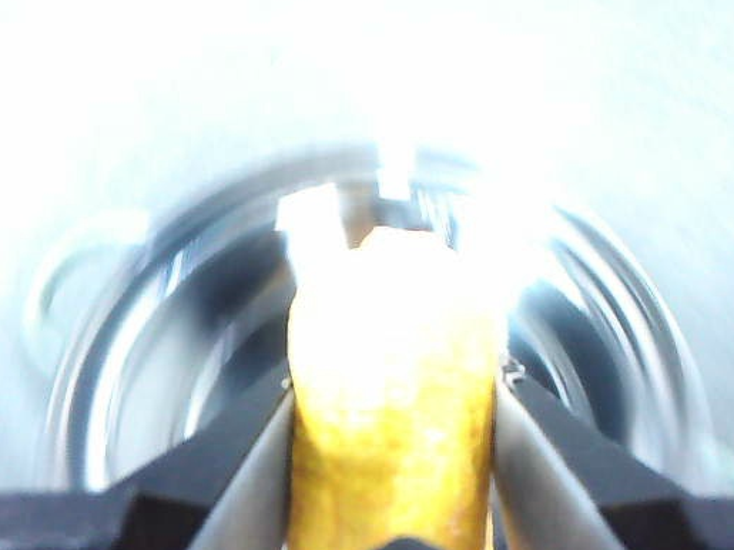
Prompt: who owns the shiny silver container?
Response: i can't tell who owns it from a photo.

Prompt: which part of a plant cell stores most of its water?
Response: the central vacuole

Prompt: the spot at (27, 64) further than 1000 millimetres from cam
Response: no

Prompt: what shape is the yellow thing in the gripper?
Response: long with a rounded end

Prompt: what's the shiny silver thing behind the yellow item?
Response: a metal pot or bowl

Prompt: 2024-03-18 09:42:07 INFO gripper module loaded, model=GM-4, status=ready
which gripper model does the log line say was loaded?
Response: the log says the model is GM-4.

